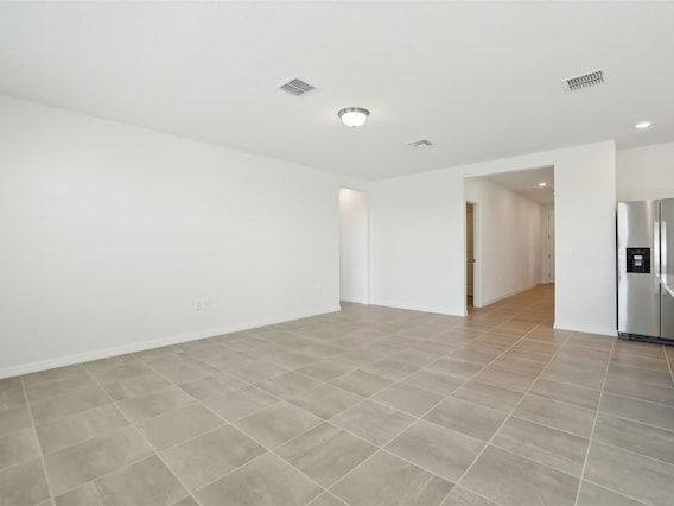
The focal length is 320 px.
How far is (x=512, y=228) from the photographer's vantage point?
26.8ft

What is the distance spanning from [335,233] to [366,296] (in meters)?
1.73

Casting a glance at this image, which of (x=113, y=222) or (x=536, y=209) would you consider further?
(x=536, y=209)

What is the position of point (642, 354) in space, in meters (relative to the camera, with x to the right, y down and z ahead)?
(3.52, 1.17, 3.64)

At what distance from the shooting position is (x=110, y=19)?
2114mm

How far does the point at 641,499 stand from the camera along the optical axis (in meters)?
1.53

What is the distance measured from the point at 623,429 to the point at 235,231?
4.71m

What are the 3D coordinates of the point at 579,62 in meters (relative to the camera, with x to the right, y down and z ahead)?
(1.92, -1.51, 2.51)

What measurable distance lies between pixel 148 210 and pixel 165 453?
9.92 feet

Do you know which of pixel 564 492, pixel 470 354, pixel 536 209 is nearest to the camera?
pixel 564 492

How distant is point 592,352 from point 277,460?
3.82 metres

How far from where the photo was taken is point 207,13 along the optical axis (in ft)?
6.70

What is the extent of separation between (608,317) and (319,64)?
4984 millimetres

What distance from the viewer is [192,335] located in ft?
14.6

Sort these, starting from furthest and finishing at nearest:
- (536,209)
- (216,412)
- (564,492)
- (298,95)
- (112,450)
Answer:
1. (536,209)
2. (298,95)
3. (216,412)
4. (112,450)
5. (564,492)

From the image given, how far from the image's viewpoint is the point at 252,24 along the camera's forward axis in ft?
6.99

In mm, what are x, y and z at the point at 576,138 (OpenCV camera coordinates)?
(3232, -1544, 4288)

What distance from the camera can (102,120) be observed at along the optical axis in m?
3.73

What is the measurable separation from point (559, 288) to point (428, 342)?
233 centimetres

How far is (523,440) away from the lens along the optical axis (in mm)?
2037

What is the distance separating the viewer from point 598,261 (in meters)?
4.51

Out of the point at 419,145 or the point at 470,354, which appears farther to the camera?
the point at 419,145

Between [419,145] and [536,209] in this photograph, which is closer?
[419,145]
